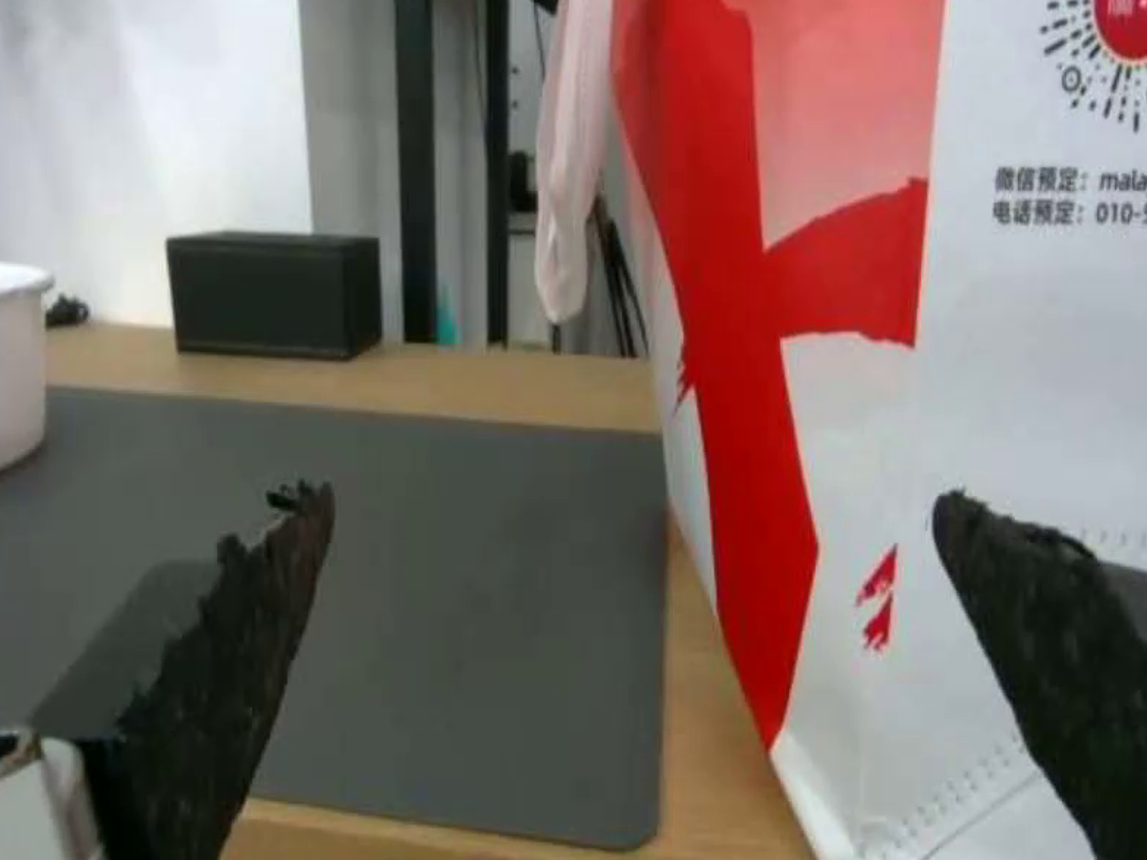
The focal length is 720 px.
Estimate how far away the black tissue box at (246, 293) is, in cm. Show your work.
True size: about 23.0 cm
Opposite edges: (170, 291), (380, 298)
Size in the image = sqrt((380 - 170)^2 + (298 - 291)^2) = 210 px
Depth = focal length * true size / size in the image = 720 * 23.0 / 210 = 78.9 cm
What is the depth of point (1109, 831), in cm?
8.8
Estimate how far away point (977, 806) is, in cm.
23.2
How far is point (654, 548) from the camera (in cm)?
45.2
